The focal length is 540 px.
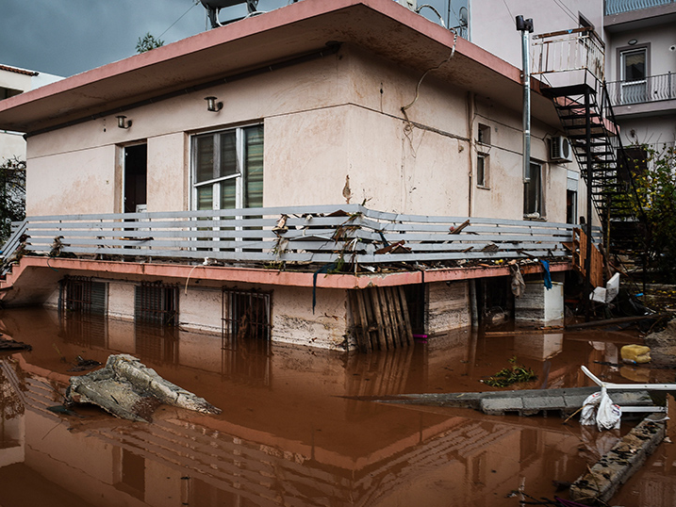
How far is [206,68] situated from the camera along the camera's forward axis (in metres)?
9.70

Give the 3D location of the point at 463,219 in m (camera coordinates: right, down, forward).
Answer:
(2.18, -0.60, 9.43)

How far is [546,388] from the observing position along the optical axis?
674cm

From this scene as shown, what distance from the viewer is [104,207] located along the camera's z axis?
489 inches

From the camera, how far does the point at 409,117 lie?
9815mm

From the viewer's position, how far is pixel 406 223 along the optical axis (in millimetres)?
8728

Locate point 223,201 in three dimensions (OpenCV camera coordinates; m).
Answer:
(-2.22, -1.02, 10.34)

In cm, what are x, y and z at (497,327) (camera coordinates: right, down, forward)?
(338, 157, 1154)

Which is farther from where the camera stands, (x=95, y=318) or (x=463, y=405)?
(x=95, y=318)

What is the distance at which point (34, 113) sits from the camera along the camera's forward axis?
13271 mm

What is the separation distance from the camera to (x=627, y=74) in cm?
2218

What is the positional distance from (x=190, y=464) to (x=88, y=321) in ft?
28.0

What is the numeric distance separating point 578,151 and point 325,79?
34.6 ft

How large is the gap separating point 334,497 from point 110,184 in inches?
410

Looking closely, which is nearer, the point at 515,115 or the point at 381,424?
the point at 381,424

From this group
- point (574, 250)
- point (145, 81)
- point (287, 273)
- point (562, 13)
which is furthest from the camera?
point (562, 13)

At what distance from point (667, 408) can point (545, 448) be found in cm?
148

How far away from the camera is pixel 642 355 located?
8.20m

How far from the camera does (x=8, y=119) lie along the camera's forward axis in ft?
45.6

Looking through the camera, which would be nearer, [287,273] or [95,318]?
[287,273]

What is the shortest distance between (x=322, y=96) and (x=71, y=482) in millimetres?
6567

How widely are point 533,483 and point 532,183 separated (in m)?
11.7

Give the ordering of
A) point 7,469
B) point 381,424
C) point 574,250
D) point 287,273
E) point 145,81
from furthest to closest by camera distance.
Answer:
point 574,250 > point 145,81 > point 287,273 > point 381,424 > point 7,469
